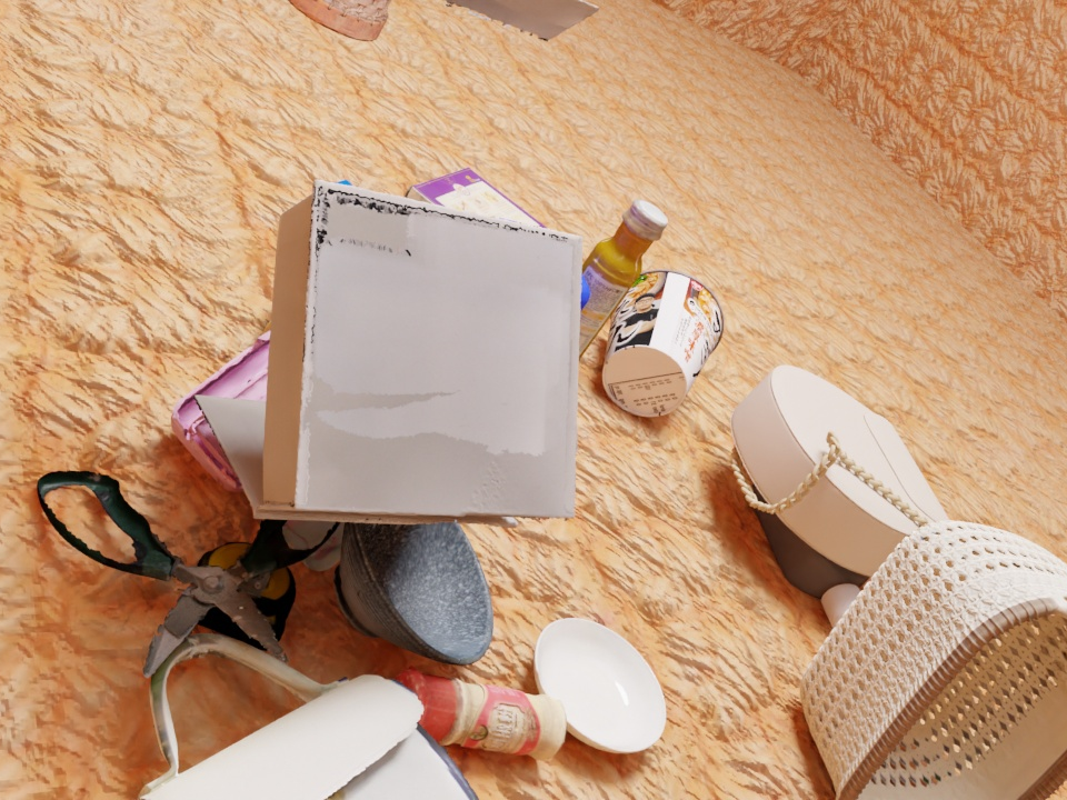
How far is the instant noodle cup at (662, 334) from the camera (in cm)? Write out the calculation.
Edge pixels: (696, 279), (618, 407)
Actual span ≈ 15.5 cm
Span in the image = √((696 - 618)² + (407 - 279)²) = 150 px
Focal length ≈ 1020 px
Depth = focal length · actual span / span in the image = 1020 · 15.5 / 150 = 105.4 cm
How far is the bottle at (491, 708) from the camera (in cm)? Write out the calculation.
Edge pixels: (397, 680), (564, 711)
Actual span ≈ 10.3 cm
Span in the image = √((564 - 397)² + (711 - 680)²) = 170 px
Depth = focal length · actual span / span in the image = 1020 · 10.3 / 170 = 61.8 cm
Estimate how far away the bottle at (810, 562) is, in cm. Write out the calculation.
Edge pixels: (753, 510), (861, 585)
Actual span ≈ 12.6 cm
Span in the image = √((861 - 753)² + (585 - 510)²) = 131 px
Depth = focal length · actual span / span in the image = 1020 · 12.6 / 131 = 98.1 cm
